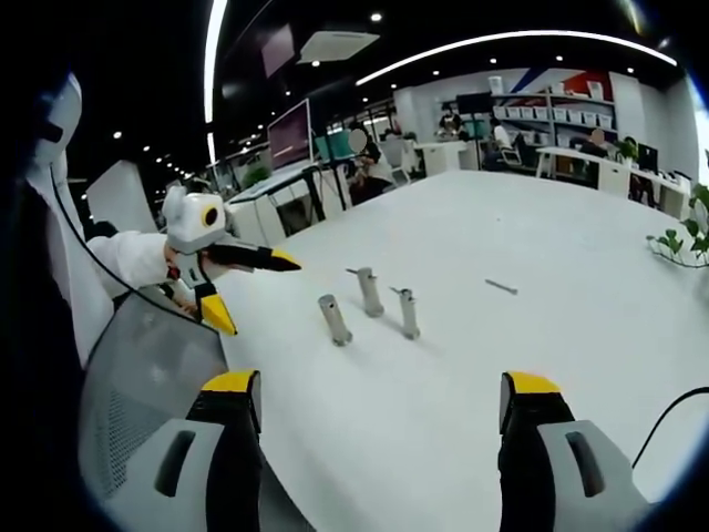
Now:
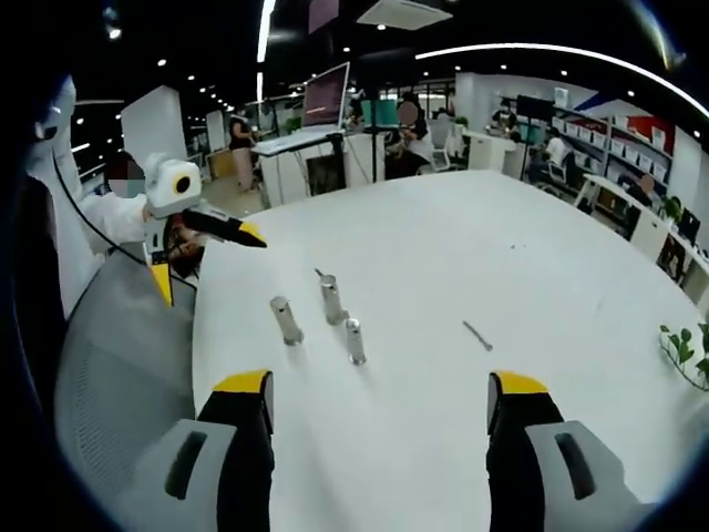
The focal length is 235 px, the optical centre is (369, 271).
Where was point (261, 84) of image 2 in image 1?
[213, 145]
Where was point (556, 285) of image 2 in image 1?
[546, 235]
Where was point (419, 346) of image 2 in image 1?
[458, 309]
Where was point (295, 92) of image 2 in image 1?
[245, 147]
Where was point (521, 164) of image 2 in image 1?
[476, 160]
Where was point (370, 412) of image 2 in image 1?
[444, 373]
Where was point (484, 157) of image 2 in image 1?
[440, 164]
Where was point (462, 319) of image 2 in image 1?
[484, 279]
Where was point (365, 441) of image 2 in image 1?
[452, 398]
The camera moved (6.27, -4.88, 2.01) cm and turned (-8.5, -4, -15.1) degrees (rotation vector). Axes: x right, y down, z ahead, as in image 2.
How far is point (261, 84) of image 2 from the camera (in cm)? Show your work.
Same point in image 1: (213, 145)
Lens distortion: too large to triangulate
Depth by eye ≈ 357.9 cm
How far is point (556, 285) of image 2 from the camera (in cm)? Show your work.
Same point in image 1: (546, 235)
Lens distortion: too large to triangulate
Depth by eye ≈ 31.4 cm
